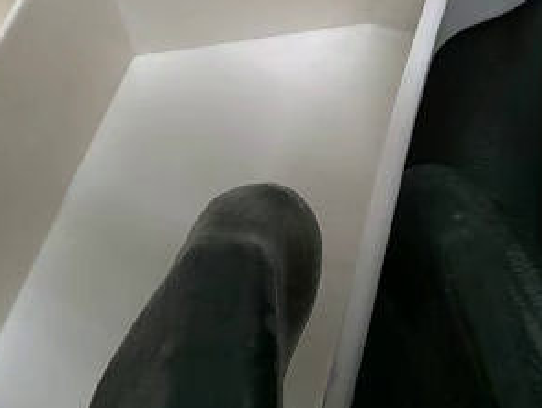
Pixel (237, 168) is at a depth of 14.3 cm.
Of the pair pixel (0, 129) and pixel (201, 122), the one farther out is pixel (201, 122).
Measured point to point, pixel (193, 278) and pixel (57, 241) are 7.6 cm apart.
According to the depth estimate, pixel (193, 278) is 7.2 cm from the camera.
